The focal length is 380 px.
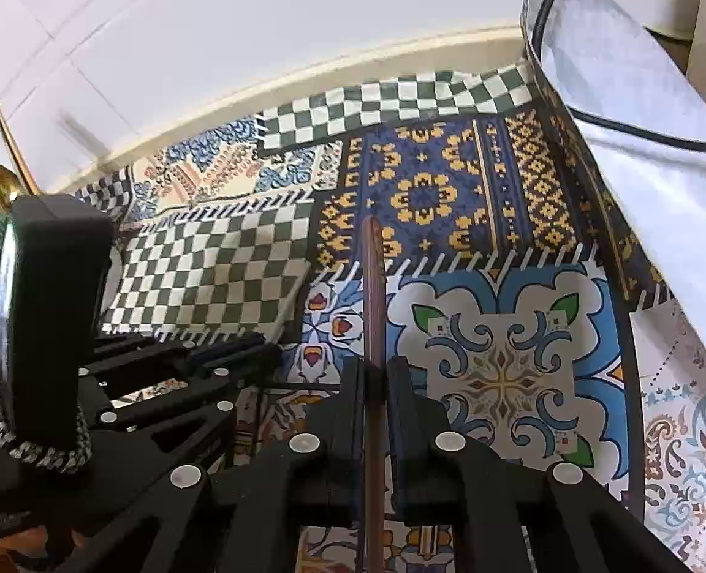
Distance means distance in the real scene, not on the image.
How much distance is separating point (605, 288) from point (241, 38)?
31.4cm

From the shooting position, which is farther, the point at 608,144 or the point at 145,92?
the point at 145,92

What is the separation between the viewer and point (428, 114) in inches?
10.22

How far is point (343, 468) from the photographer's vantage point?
74 mm

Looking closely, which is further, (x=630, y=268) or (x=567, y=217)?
(x=567, y=217)

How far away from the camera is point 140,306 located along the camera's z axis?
28.1cm

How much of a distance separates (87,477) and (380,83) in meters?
0.311

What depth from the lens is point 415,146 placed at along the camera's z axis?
0.833ft

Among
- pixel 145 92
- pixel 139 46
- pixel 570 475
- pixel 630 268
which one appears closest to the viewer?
pixel 570 475

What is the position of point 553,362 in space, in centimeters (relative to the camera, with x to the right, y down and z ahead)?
(9.9, 3.8, 16.6)

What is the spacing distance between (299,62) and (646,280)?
29.7 cm

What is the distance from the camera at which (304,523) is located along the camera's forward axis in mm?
68

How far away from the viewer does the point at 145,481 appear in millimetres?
98

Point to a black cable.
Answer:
(686,144)

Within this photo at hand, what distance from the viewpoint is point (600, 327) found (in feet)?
0.537

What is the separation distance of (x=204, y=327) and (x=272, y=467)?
0.196 m

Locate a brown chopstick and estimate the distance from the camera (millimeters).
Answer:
(374,288), 133 millimeters

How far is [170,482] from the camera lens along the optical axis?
64 millimetres

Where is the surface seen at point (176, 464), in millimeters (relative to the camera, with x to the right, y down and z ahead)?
(-62, 62, 112)
